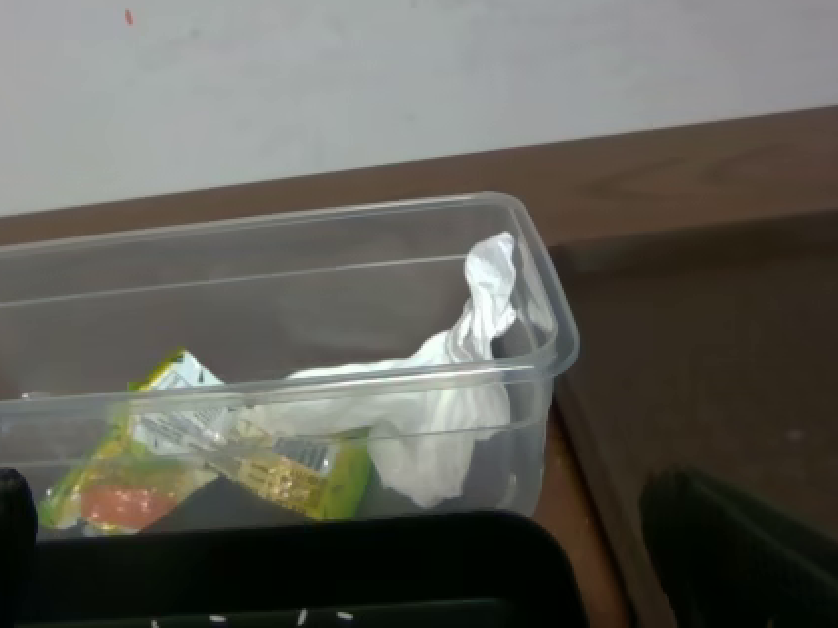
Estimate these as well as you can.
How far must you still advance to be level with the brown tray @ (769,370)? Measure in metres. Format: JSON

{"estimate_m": 0.192}

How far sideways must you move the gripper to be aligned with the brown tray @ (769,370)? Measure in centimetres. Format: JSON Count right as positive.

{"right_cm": 21.2}

